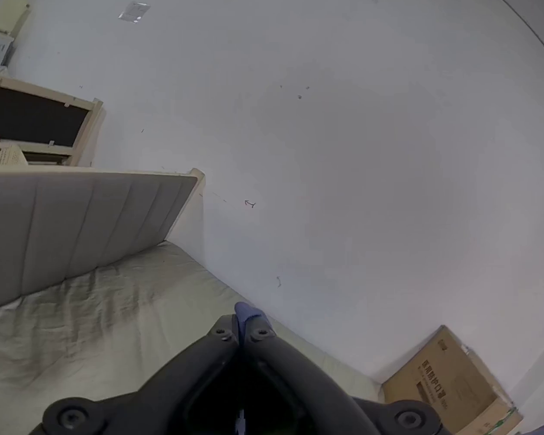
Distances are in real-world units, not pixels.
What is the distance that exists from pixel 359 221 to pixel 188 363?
1102 millimetres

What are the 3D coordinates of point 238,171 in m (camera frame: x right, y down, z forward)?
(-0.153, -0.217, 1.119)

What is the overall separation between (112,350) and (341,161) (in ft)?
3.59

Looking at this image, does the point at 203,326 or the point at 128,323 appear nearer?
the point at 128,323

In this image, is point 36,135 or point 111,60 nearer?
point 36,135

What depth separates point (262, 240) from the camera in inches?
45.20

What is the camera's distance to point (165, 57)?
3.525 feet

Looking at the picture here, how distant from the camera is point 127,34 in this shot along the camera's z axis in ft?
3.51

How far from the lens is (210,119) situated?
43.28 inches

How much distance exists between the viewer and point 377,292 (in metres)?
1.11

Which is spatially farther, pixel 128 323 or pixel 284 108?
pixel 284 108

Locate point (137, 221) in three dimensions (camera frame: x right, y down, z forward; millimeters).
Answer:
(-469, 17, 772)

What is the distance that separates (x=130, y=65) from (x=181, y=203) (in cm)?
93.3

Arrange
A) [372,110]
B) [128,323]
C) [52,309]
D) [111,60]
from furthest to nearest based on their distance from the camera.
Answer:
[111,60] > [372,110] > [128,323] > [52,309]

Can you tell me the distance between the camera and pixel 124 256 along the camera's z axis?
821mm

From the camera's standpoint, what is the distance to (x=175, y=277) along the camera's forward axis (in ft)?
3.13

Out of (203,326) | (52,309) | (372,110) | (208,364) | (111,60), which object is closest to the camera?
(208,364)

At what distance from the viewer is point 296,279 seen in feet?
3.78

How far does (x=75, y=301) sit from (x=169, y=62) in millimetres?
1227

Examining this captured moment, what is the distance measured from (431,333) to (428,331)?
0.03 meters

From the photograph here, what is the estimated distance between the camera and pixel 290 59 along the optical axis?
1.01 metres

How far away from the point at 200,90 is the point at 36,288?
3.608 ft

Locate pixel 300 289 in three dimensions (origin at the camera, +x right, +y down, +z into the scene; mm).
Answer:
(145, 350, 1157)
